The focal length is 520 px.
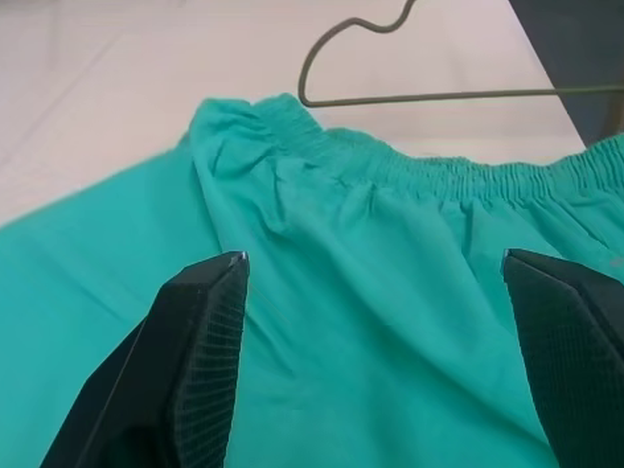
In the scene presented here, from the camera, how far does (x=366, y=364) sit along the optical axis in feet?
0.661

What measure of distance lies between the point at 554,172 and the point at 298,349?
162 mm

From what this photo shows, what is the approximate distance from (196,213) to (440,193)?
126mm

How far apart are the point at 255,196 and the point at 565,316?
0.685 ft

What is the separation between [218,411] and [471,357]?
12.3 centimetres

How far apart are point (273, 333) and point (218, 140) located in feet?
0.419

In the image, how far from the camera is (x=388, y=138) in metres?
0.336

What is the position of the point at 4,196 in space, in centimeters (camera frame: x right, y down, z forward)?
(-18.1, -2.2, 31.2)

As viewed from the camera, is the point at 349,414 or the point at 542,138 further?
the point at 542,138

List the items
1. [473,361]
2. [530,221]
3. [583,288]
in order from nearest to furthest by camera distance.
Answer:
[583,288]
[473,361]
[530,221]

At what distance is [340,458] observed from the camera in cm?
17.6

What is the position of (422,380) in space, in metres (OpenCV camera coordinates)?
(0.041, 0.054, 0.192)

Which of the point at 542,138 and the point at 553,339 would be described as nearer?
the point at 553,339

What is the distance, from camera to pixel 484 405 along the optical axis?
6.93 inches

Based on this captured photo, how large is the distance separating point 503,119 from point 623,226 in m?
0.133

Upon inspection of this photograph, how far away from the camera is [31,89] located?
16.39 inches

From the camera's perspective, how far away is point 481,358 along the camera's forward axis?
17.8cm

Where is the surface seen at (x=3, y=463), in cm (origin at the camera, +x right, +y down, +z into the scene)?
(-10.6, 7.9, 18.3)

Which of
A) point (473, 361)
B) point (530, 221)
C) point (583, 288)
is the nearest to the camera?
point (583, 288)

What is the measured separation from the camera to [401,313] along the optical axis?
7.87 inches

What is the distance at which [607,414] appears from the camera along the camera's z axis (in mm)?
66

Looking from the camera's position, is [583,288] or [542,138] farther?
[542,138]

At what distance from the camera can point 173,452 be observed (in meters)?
0.064
